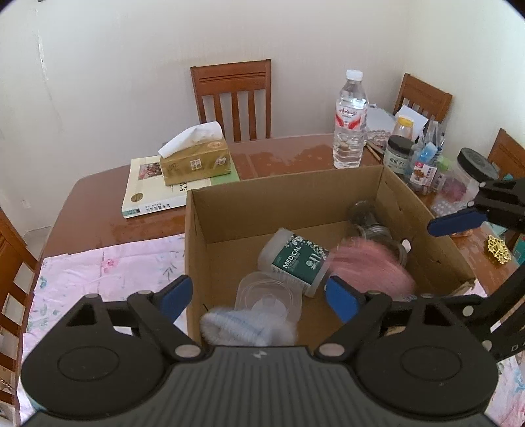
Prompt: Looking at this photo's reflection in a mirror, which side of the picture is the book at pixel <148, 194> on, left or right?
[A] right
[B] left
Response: A

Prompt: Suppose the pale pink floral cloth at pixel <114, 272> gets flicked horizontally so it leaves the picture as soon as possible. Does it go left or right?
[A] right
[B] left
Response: B

